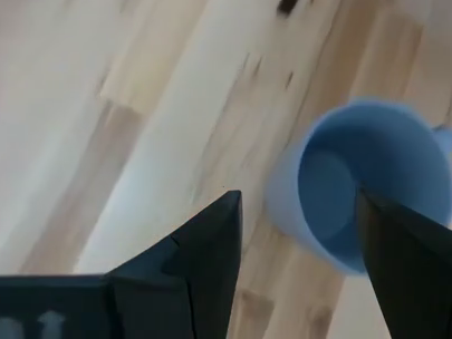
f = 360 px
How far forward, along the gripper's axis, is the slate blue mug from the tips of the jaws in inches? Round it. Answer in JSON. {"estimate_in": 4}
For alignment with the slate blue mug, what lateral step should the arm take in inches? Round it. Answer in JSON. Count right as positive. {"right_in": 3}
